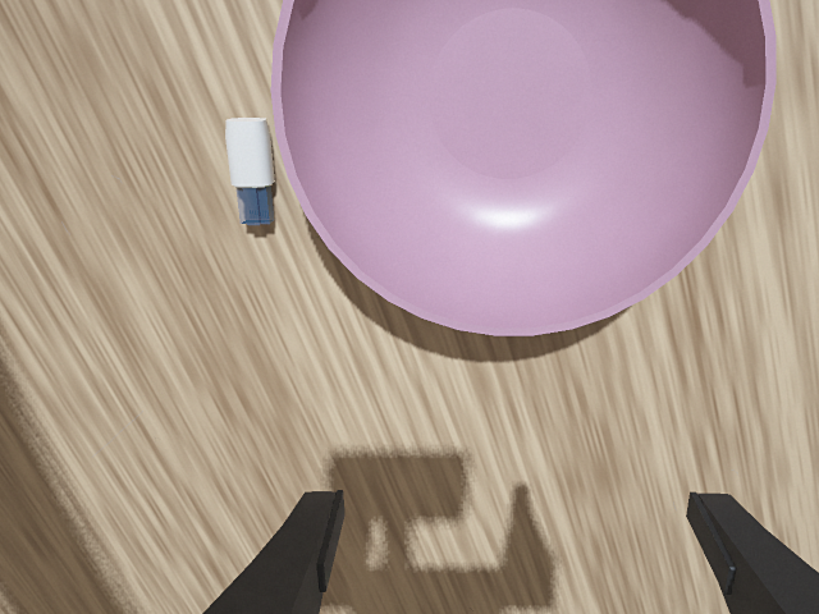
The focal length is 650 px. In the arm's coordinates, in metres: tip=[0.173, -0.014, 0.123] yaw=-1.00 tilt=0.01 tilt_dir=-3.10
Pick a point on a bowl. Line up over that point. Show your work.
Bowl: pixel (520, 146)
Where the gripper would land: (485, 250)
Gap right in the picture ≈ 0.012 m
Gap up in the picture ≈ 0.037 m
Picture right, in the arm's axes = (cos(yaw), sin(yaw)) = (cos(-1.00), sin(-1.00)) = (0.540, -0.841)
Picture up, in the arm's axes = (-sin(yaw), cos(yaw)) = (0.841, 0.540)
Move = gap right × picture right + gap up × picture up = 0.012 × (0.540, -0.841) + 0.037 × (0.841, 0.540) = (0.038, 0.010) m
Target = tip + move = (0.173, -0.014) + (0.038, 0.010) = (0.211, -0.004) m
Distance to move = √(0.038² + 0.010²) = 0.039 m
Lined up before the move (within 0.02 m)? 0.039 ≥ 0.02, so no
